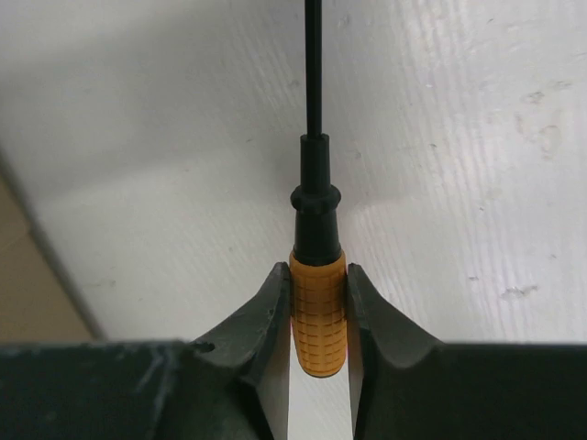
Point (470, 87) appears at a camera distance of 5.5 in.
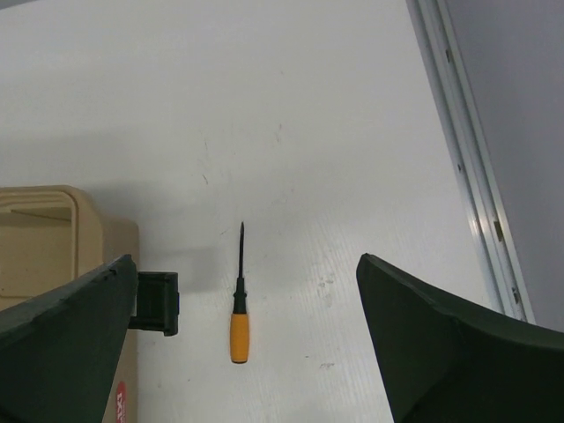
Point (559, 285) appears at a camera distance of 17.4 in.
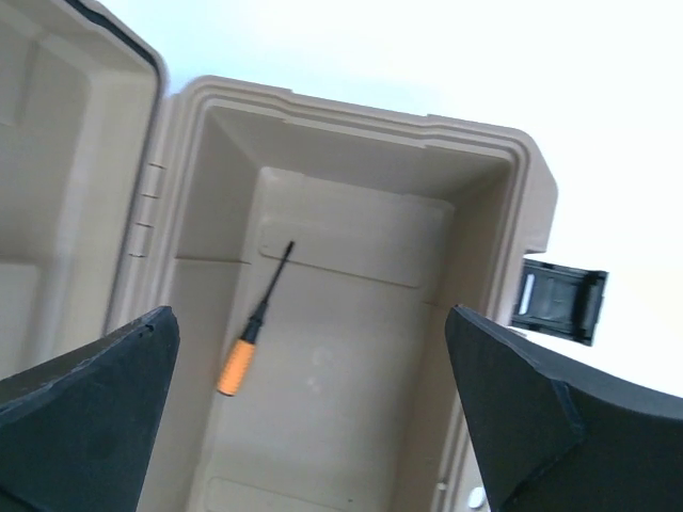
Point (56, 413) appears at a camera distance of 3.0 in.
